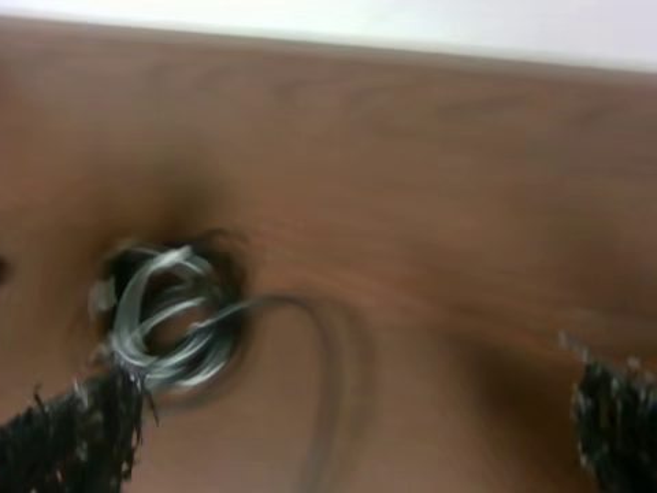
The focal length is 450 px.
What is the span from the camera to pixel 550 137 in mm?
414

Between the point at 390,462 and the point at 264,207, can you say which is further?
the point at 264,207

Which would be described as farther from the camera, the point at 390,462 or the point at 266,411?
the point at 266,411

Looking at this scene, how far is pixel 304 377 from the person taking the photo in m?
0.33

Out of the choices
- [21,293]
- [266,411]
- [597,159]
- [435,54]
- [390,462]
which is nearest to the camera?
[390,462]

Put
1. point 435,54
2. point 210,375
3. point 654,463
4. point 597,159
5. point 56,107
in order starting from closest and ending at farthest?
point 654,463
point 210,375
point 597,159
point 435,54
point 56,107

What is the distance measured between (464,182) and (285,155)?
18.3cm

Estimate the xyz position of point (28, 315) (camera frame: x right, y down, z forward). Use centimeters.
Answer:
(-26.6, 6.1, 40.2)

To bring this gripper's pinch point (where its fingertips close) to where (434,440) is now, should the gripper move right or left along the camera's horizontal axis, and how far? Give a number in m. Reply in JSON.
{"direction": "right", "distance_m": 0.066}

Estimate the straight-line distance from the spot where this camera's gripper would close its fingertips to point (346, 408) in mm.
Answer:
227

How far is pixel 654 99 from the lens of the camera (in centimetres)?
41.9

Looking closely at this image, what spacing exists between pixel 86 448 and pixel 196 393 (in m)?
0.27

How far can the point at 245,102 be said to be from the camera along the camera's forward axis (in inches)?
20.70

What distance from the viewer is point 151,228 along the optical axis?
43.7 centimetres

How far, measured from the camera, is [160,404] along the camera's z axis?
0.33m

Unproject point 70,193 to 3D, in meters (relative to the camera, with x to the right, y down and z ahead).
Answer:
(-0.277, -0.057, 0.485)

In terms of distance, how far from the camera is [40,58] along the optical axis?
67.4cm

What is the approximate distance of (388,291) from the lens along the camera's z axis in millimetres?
353

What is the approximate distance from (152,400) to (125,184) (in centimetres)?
24.6

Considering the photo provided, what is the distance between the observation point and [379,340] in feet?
1.09

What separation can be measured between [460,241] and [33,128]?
21.37 inches

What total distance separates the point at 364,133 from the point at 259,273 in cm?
18.7

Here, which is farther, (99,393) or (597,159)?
(597,159)

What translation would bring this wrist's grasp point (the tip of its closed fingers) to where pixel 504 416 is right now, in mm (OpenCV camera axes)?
(112, 77, 191)

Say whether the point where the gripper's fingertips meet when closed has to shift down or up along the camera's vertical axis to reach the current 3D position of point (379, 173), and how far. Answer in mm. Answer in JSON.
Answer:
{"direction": "up", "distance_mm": 105}

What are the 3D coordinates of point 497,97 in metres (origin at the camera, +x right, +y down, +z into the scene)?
(0.178, -0.156, 0.457)

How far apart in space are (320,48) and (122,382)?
1.809 ft
